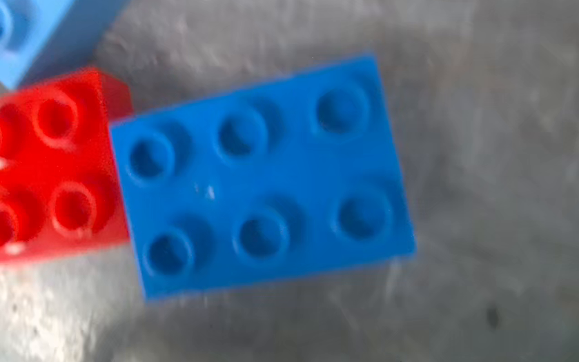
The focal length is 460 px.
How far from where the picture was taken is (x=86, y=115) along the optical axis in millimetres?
81

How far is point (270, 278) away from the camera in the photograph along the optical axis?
0.085 m

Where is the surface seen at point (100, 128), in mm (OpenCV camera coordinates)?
(-37, -10, 84)

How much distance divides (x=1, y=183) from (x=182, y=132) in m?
0.039

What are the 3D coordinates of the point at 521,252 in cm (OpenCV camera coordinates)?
(4.2, 1.3, 10.2)

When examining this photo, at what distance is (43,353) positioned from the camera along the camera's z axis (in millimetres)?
102

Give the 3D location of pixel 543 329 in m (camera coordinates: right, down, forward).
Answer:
(0.046, 0.026, 0.103)

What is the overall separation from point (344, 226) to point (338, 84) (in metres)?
0.022

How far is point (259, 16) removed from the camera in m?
0.100

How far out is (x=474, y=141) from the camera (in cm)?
10.2

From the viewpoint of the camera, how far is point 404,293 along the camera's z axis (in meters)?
0.102

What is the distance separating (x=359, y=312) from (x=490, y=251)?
0.088 feet

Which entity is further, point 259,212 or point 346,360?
point 346,360

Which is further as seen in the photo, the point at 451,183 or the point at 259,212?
the point at 451,183

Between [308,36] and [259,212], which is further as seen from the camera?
[308,36]

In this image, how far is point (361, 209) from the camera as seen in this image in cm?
8.2

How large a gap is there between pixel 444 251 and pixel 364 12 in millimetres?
47

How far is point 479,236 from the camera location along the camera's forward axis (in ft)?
0.335

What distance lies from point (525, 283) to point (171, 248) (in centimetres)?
6.8

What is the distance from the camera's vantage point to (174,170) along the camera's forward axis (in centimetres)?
8.2

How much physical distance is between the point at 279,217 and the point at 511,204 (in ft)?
0.158
